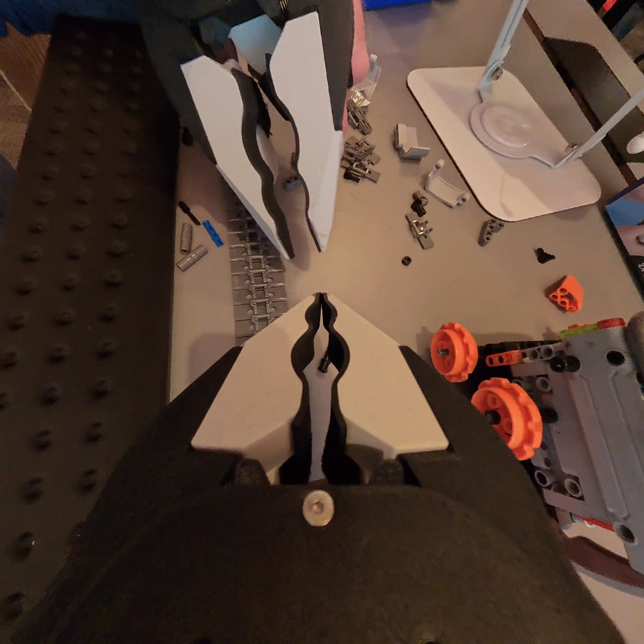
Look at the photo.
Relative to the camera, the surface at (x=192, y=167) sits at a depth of 23.0 centimetres.
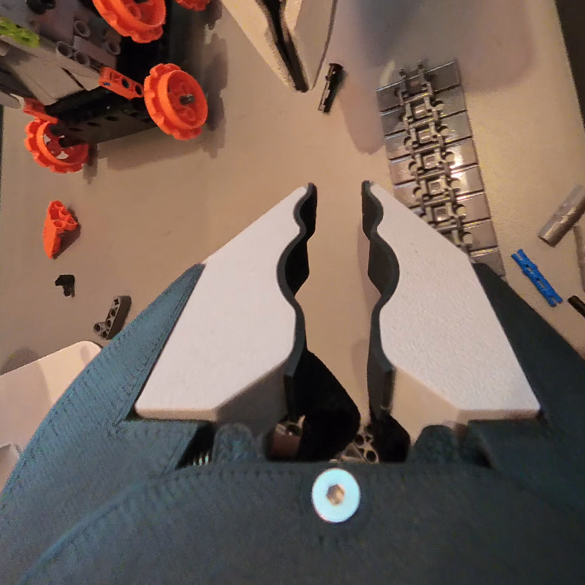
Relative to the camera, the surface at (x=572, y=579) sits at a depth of 4.5 centimetres.
